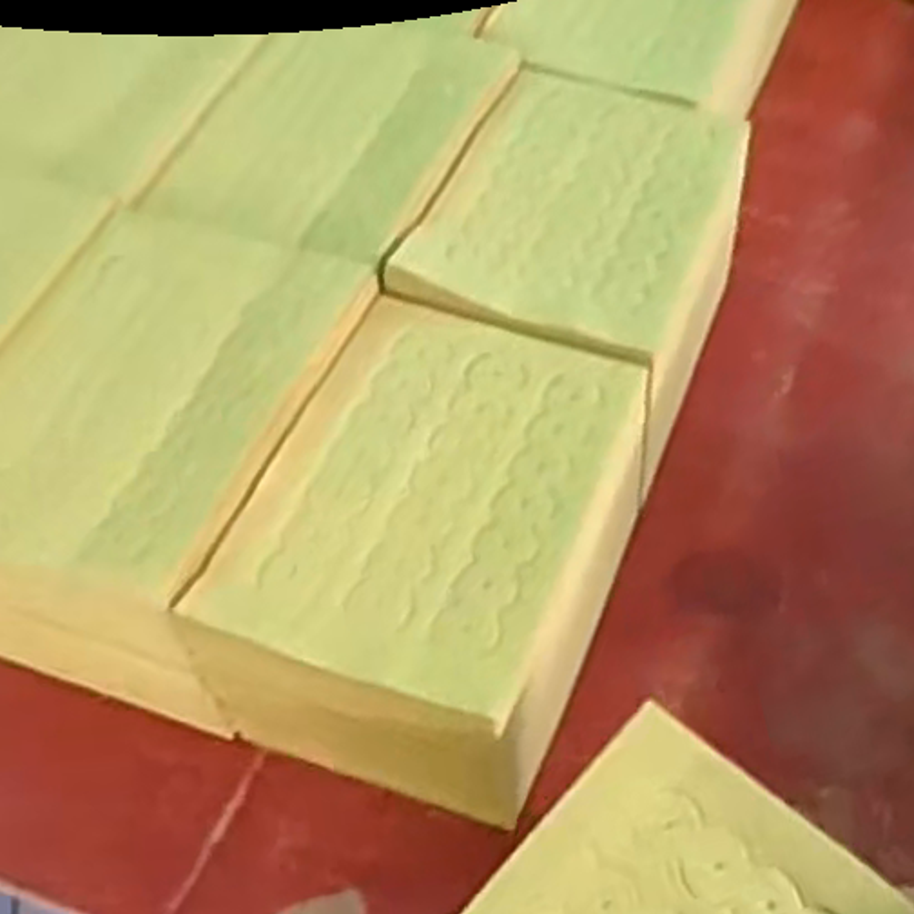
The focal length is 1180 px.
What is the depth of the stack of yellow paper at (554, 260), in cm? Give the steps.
Endpoints: (522, 71), (645, 495)
Physical size ≈ 20.7 cm
Size in pixels = √((645 − 522)² + (495 − 71)²) = 441 px
Depth = focal length × physical size ÷ size in pixels = 1180 × 20.7 ÷ 441 = 55.4 cm
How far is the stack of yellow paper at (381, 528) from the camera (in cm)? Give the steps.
Endpoints: (496, 326), (334, 771)
Physical size ≈ 18.3 cm
Size in pixels = √((496 − 334)² + (771 − 326)²) = 474 px
Depth = focal length × physical size ÷ size in pixels = 1180 × 18.3 ÷ 474 = 45.6 cm
